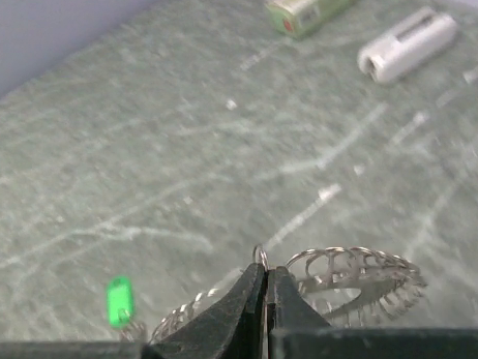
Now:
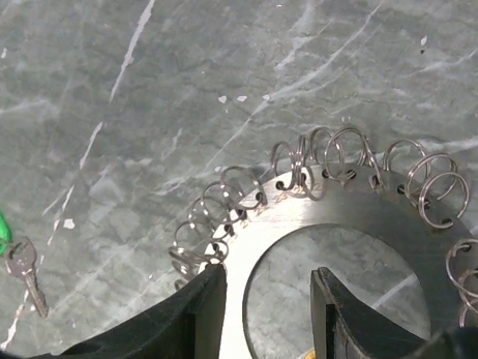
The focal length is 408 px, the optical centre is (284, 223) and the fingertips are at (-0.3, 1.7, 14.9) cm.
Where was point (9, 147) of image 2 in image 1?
[162, 257]
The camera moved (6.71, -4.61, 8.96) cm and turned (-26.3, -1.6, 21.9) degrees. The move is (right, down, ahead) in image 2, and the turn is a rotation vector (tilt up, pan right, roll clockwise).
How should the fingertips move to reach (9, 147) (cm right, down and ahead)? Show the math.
In image 1: (162, 257)
Lens distortion: small
With the camera's turn undone = (162, 257) rotated by (26.3, 1.6, -21.9) degrees = (155, 112)
Parallax in x = 155 - 9 = 146 px
Pixels from centre = 155 - 284 = -129 px
Depth = (focal length · move right - pixels from centre · move ahead) / parallax = (408 · 6.71 - (-129) · 8.96) / 146 = (2737.68 - (-1155.84)) / 146 = 3893.52 / 146 = 26.7 cm
Right of the camera ≈ -18.2 cm
Down from the camera ≈ -5.1 cm
From the fingertips = (right, down, depth) - fingertips = (-18.2, -5.1, 26.7) - (-0.3, 1.7, 14.9) = (-17.9, -6.8, 11.8) cm
Is that point where the fingertips would close? no
